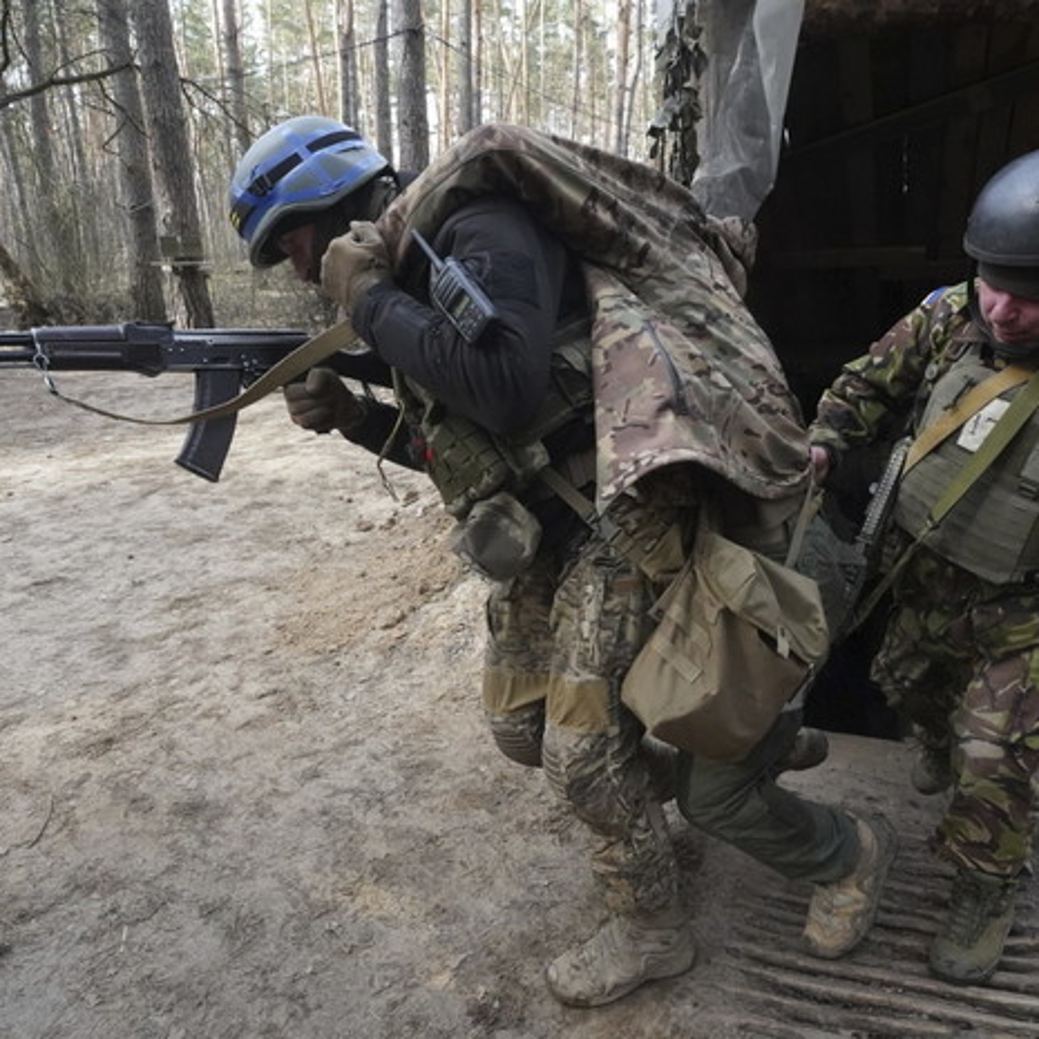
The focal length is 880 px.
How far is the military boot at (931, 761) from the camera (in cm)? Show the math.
Endpoints: (931, 736), (931, 795)
Real size ≈ 21.0 cm
Size in pixels = 795 − 736 = 59 px
Distance = focal length × real size ÷ size in pixels = 880 × 21.0 ÷ 59 = 313.2 cm
